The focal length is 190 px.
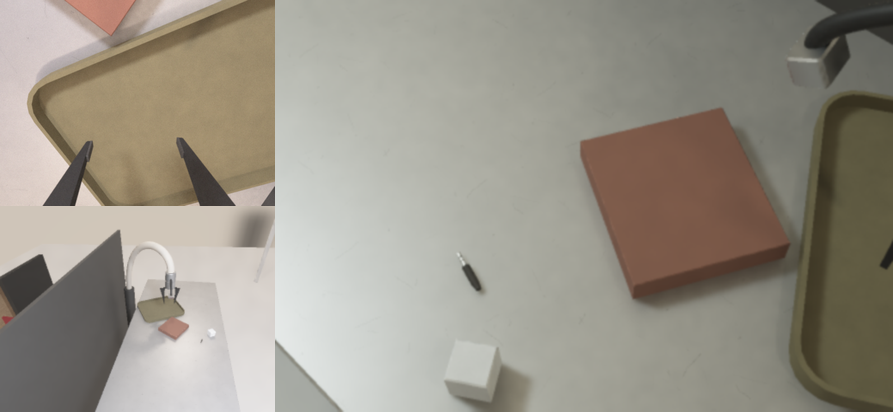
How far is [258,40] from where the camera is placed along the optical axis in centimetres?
18.4

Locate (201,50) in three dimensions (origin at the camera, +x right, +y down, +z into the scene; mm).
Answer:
(64, -52, 187)

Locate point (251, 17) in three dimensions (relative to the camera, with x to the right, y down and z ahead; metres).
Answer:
(0.106, -0.079, 0.174)

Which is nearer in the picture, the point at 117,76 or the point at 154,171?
the point at 117,76

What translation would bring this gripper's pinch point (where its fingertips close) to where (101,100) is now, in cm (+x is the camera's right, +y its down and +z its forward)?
(-3.9, -3.1, 7.0)

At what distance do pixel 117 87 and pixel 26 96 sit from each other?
10.2 centimetres

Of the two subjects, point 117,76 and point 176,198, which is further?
point 176,198

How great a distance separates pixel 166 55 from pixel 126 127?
0.097 m

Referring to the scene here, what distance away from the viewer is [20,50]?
0.184 m

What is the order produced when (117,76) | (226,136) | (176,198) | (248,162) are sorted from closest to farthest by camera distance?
(117,76) → (226,136) → (248,162) → (176,198)

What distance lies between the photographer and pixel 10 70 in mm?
193

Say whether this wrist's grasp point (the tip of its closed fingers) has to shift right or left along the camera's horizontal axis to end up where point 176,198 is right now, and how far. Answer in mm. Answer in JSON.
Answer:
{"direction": "right", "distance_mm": 62}

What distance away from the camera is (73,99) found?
0.207 m

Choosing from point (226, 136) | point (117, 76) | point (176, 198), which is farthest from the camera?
point (176, 198)

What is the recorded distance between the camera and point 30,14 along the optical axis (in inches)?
6.66

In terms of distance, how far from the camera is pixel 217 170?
26.8 cm

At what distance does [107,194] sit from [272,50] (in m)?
0.282

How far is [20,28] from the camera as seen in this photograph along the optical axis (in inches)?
6.86

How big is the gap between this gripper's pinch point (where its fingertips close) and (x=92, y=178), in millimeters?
160

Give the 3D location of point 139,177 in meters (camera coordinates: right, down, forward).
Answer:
(0.002, 0.107, 0.270)

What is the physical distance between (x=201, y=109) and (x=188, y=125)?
1.02 inches

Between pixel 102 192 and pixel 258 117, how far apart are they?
0.772 ft

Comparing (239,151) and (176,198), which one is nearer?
(239,151)

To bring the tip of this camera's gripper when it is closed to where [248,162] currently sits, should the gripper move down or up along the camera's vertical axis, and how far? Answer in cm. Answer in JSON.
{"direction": "down", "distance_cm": 5.5}

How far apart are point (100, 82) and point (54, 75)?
4.5 centimetres

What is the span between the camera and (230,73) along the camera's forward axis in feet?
0.652

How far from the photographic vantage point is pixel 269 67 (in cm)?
19.7
